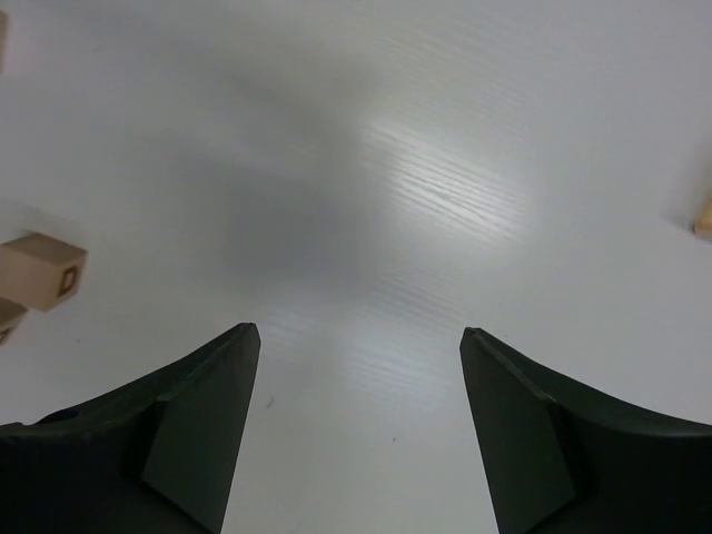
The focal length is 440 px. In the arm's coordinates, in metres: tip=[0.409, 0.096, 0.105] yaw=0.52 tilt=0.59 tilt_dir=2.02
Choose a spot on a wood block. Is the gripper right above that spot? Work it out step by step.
Wood block: at (40, 266)
Going straight down, the gripper lands at: (347, 255)
Gap right in the picture ≈ -0.162 m
Gap up in the picture ≈ 0.003 m
Picture right, in the arm's axes = (cos(yaw), sin(yaw)) = (cos(0.52), sin(0.52)) = (0.868, 0.497)
Picture up, in the arm's axes = (-sin(yaw), cos(yaw)) = (-0.497, 0.868)
Move = gap right × picture right + gap up × picture up = -0.162 × (0.868, 0.497) + 0.003 × (-0.497, 0.868) = (-0.142, -0.078) m
New position = tip + move = (0.409, 0.096) + (-0.142, -0.078) = (0.267, 0.018) m
Length of the move = √((-0.142)² + (-0.078)²) = 0.162 m
Lined up (within 0.02 m)? 0.162 ≥ 0.02, so no
